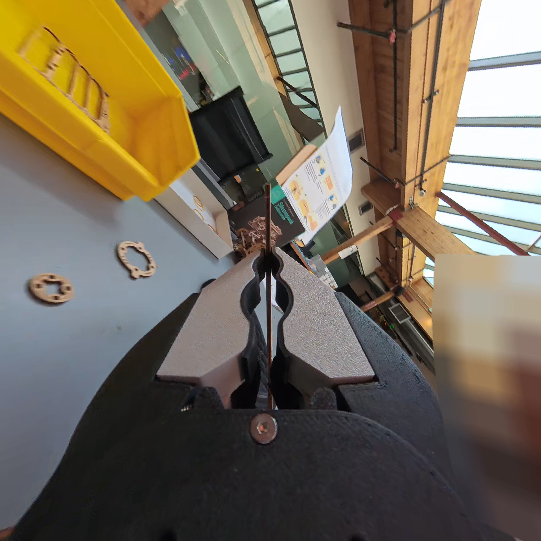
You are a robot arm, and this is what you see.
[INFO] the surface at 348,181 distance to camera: 3 feet
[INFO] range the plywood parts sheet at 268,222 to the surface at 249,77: 15 feet
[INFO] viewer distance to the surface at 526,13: 9 feet
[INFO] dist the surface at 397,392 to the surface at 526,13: 16 feet
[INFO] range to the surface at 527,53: 9 feet
